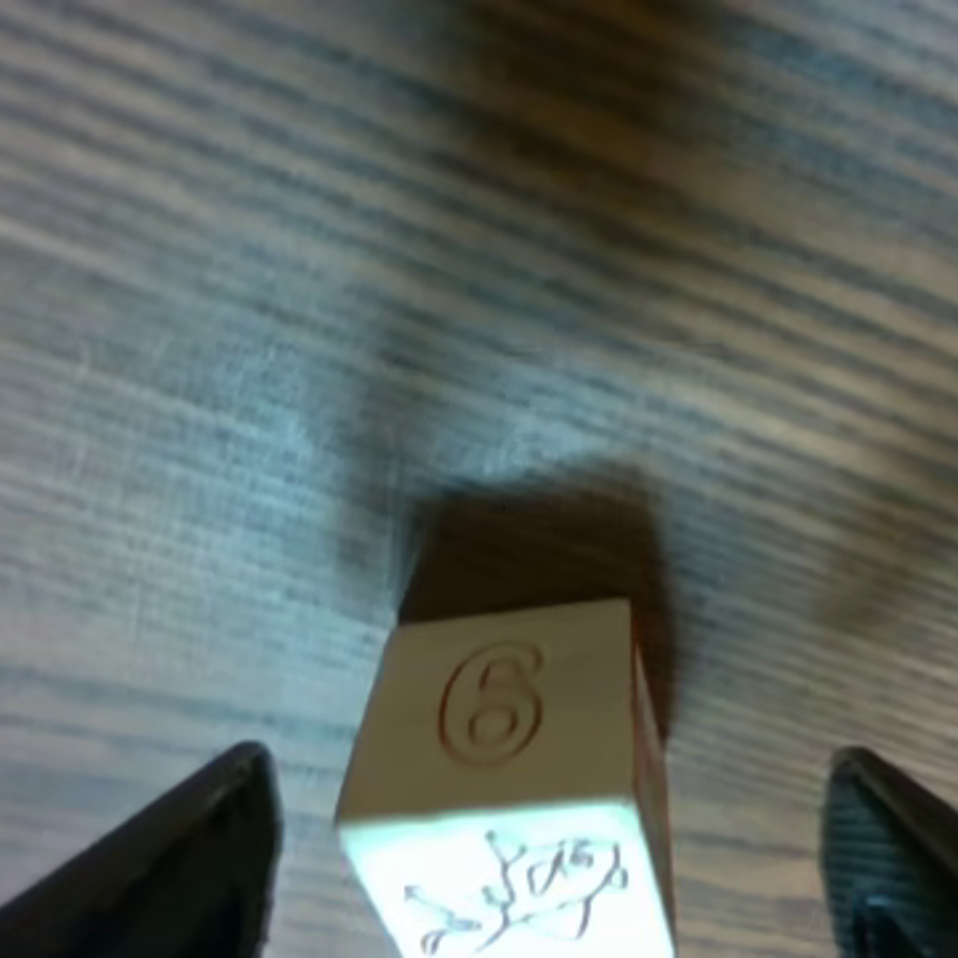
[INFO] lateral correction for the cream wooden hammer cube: Left: 0.004 m
